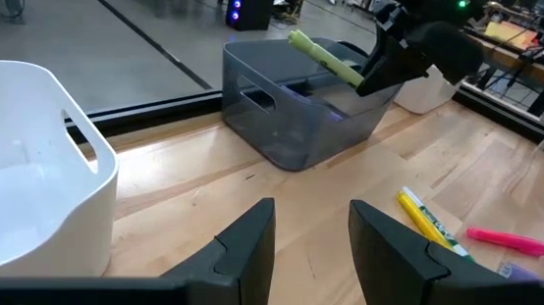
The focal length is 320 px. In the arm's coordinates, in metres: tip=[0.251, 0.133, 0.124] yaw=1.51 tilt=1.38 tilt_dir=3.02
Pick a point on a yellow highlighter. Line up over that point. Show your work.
Yellow highlighter: pixel (423, 222)
Where the gripper would land: below the picture
Gap right in the picture ≈ 0.152 m
Gap up in the picture ≈ 0.146 m
Picture right, in the arm's axes = (cos(yaw), sin(yaw)) = (cos(1.51), sin(1.51)) = (0.061, 0.998)
Picture up, in the arm's axes = (-sin(yaw), cos(yaw)) = (-0.998, 0.061)
Move = gap right · picture right + gap up · picture up = 0.152 · (0.061, 0.998) + 0.146 · (-0.998, 0.061) = (-0.136, 0.161) m
Goal = tip + move = (0.251, 0.133) + (-0.136, 0.161) = (0.115, 0.294) m
Distance to move = √((-0.136)² + 0.161²) = 0.211 m
Lined up before moving (within 0.02 m)? 0.211 ≥ 0.02, so no
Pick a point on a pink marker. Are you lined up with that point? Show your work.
Pink marker: pixel (508, 240)
Where the gripper would land: below the picture
Gap right in the picture ≈ 0.244 m
Gap up in the picture ≈ 0.143 m
Picture right, in the arm's axes = (cos(yaw), sin(yaw)) = (cos(1.51), sin(1.51)) = (0.061, 0.998)
Picture up, in the arm's axes = (-sin(yaw), cos(yaw)) = (-0.998, 0.061)
Move = gap right · picture right + gap up · picture up = 0.244 · (0.061, 0.998) + 0.143 · (-0.998, 0.061) = (-0.128, 0.252) m
Goal = tip + move = (0.251, 0.133) + (-0.128, 0.252) = (0.123, 0.385) m
Distance to move = √((-0.128)² + 0.252²) = 0.283 m
Lined up (within 0.02 m)? 0.283 ≥ 0.02, so no
